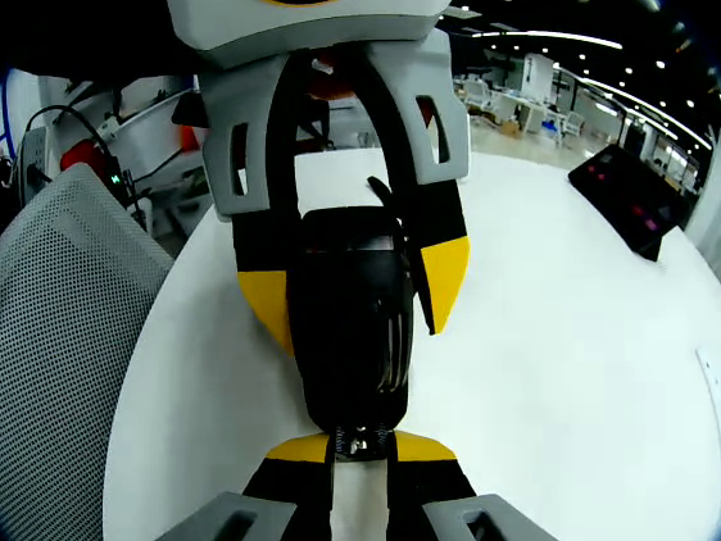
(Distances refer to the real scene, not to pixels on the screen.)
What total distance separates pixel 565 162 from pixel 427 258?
148.35 inches

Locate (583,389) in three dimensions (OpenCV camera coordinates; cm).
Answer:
(15.0, 7.5, 12.3)

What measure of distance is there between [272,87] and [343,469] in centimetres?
17.2

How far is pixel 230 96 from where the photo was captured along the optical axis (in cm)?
8.0

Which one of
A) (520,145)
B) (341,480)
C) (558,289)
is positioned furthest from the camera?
(520,145)

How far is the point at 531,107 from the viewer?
2.884 m

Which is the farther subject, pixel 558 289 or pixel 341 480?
pixel 558 289

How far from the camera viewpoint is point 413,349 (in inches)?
6.42

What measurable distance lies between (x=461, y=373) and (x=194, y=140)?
119.9cm

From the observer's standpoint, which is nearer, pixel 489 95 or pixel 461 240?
pixel 461 240

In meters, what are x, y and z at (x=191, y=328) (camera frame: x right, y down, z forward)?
(-0.132, 0.042, 0.179)

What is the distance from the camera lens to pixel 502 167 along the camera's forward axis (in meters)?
0.403

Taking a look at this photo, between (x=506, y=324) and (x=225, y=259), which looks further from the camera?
(x=225, y=259)

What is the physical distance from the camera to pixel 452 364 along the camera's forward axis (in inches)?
5.97

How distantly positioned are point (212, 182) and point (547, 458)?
214 millimetres

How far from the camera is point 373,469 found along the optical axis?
109mm

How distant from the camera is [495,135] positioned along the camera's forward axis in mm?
3025

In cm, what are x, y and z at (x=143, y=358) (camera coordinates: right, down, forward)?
(-17.4, 6.5, 15.7)

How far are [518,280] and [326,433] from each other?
0.190 meters

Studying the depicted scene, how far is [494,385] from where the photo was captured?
0.138 meters

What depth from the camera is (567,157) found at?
271.8 centimetres

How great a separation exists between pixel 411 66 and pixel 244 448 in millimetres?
196

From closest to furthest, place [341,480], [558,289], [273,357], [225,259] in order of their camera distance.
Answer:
1. [341,480]
2. [273,357]
3. [558,289]
4. [225,259]
